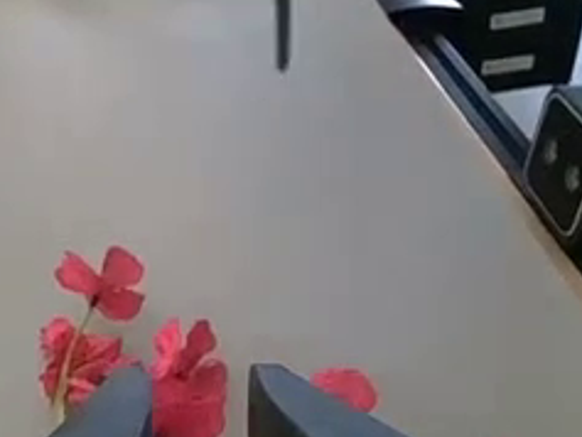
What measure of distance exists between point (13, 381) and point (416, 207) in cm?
18.9

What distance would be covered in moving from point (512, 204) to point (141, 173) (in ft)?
0.555

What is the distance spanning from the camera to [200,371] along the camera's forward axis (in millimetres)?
269

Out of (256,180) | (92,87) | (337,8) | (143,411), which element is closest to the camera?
(143,411)

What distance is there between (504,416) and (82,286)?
0.153m

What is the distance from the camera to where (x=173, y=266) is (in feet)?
1.102

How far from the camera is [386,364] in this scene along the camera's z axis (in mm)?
293

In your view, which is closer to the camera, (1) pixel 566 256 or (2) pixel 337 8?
(1) pixel 566 256

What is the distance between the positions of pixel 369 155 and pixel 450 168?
0.037 metres

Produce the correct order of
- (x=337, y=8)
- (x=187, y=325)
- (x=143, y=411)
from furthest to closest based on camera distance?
(x=337, y=8) → (x=187, y=325) → (x=143, y=411)

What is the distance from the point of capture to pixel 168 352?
26.2 centimetres

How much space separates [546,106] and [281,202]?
11.3cm

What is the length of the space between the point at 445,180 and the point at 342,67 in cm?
12.0

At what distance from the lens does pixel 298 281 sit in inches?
12.93

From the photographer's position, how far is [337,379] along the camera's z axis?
28.3 centimetres

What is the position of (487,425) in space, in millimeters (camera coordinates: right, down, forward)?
(62, 68, 272)

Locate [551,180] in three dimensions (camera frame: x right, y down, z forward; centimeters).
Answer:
(10.0, -1.4, 34.5)

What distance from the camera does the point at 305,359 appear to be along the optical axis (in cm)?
29.4

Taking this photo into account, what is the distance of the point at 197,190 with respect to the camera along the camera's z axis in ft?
1.249

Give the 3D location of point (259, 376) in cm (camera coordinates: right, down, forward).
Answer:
(-0.4, 2.0, 10.0)

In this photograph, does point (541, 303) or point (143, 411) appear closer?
point (143, 411)

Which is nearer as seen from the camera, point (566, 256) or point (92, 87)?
point (566, 256)

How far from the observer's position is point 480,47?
2.651 feet
